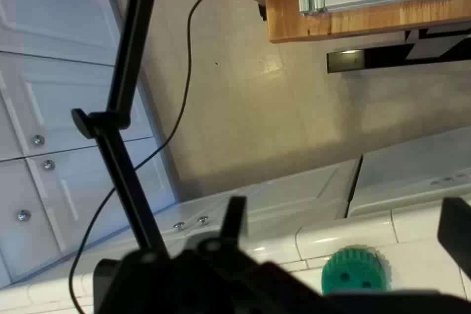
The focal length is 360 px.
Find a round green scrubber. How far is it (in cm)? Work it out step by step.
Position in the image: (352, 271)
Opposite edges: (322, 271), (382, 268)
Size in the image = sqrt((382 - 322)^2 + (271 - 268)^2) = 60 px
True size: about 9.1 cm
Distance = focal length * true size / size in the image = 360 * 9.1 / 60 = 54.6 cm
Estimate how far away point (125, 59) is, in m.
0.464
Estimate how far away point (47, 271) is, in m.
1.029
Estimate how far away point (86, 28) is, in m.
1.474
